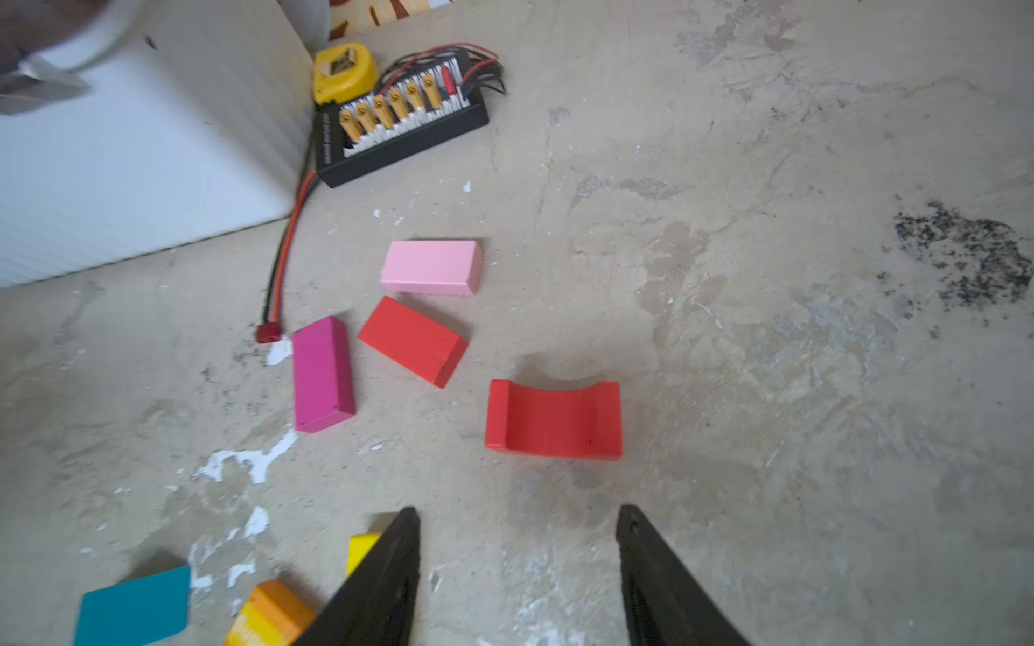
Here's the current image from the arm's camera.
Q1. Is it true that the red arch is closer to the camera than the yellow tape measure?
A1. Yes

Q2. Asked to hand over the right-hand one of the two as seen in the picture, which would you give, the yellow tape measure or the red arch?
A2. The red arch

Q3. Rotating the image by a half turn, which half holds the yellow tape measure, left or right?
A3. Right

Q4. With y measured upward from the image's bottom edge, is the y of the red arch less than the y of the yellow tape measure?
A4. Yes

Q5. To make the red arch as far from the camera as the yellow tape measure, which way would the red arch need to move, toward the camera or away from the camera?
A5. Away from the camera

